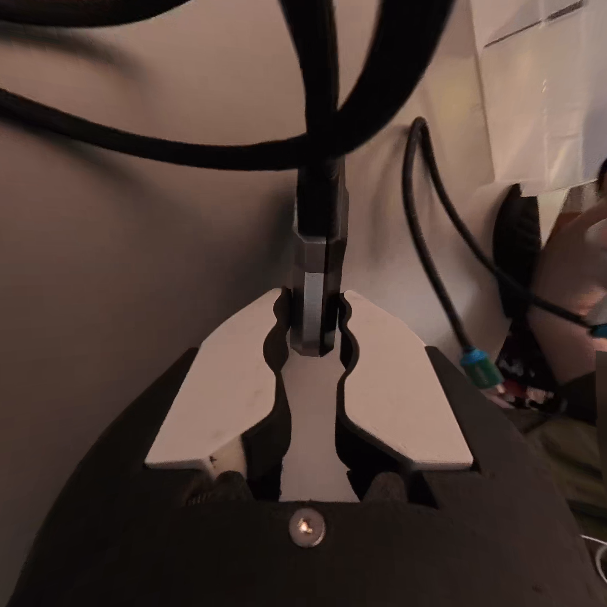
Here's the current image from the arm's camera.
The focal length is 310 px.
Prompt: What is the depth value of pixel (365, 333)? Reply in plain English.
Response: From where the picture was taken, pixel (365, 333) is about 99 millimetres away.

Prompt: Pixel (531, 393) from pixel (492, 330), distance? Reply in plain English.
Response: A straight line from pixel (531, 393) to pixel (492, 330) would be 1791 millimetres long.

Prompt: What's the camera depth reading for pixel (224, 97)? Reply in plain English.
Response: The depth of pixel (224, 97) is 141 millimetres.

Prompt: How far from the camera would you say pixel (181, 137) is? Reply in plain English.
Response: The distance between the lens and pixel (181, 137) is 131 millimetres.

